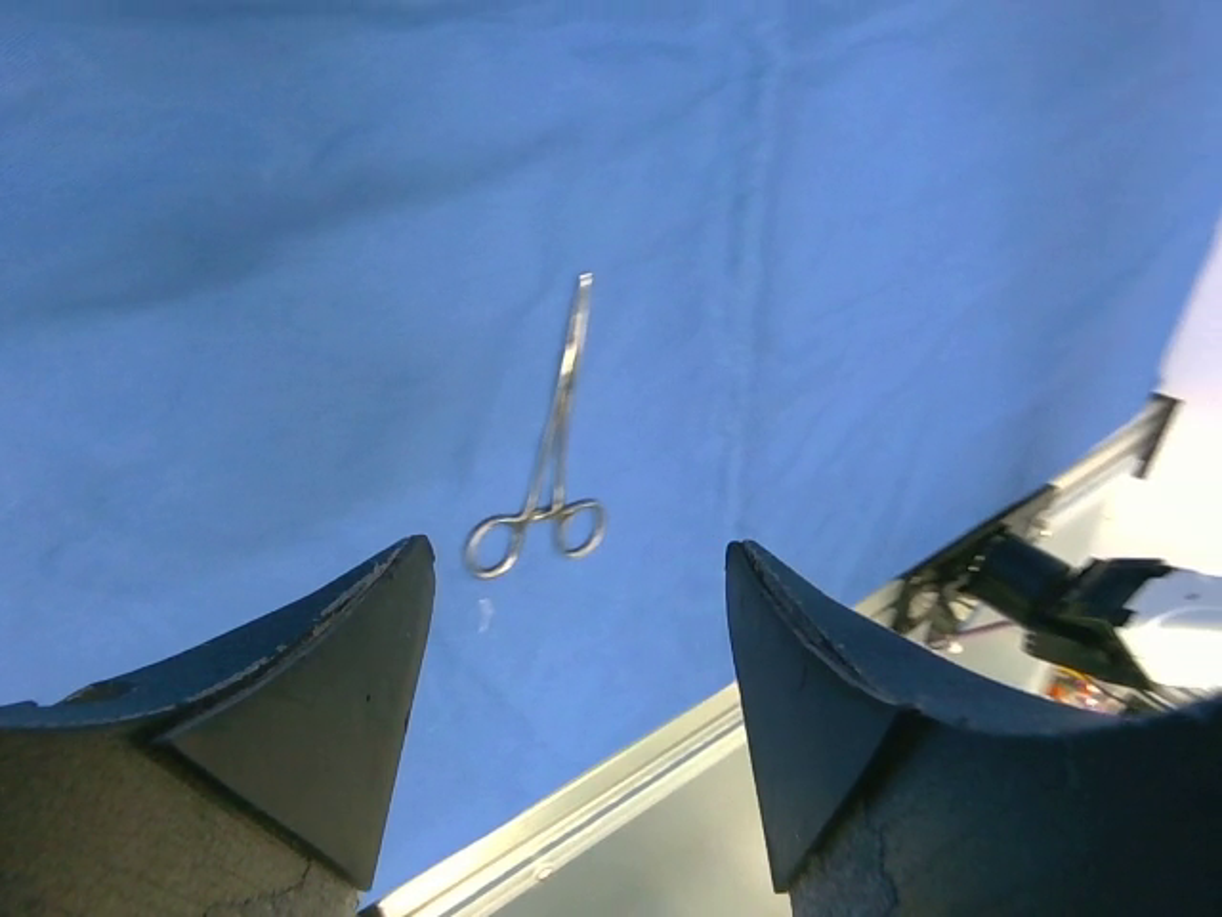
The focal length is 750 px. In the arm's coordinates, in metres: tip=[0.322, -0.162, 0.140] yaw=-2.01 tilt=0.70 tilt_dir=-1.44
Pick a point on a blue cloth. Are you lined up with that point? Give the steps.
Blue cloth: at (892, 237)
Where the gripper would land, going straight down: (373, 360)
Gap right in the picture ≈ 0.254 m
Gap up in the picture ≈ 0.005 m
Picture right, in the arm's axes = (cos(yaw), sin(yaw)) = (cos(-2.01), sin(-2.01)) = (-0.425, -0.905)
Picture up, in the arm's axes = (-sin(yaw), cos(yaw)) = (0.905, -0.425)
Move = gap right · picture right + gap up · picture up = 0.254 · (-0.425, -0.905) + 0.005 · (0.905, -0.425) = (-0.103, -0.232) m
Goal = tip + move = (0.322, -0.162) + (-0.103, -0.232) = (0.219, -0.394) m
Length of the move = √((-0.103)² + (-0.232)²) = 0.254 m
Lined up (within 0.02 m)? 0.254 ≥ 0.02, so no
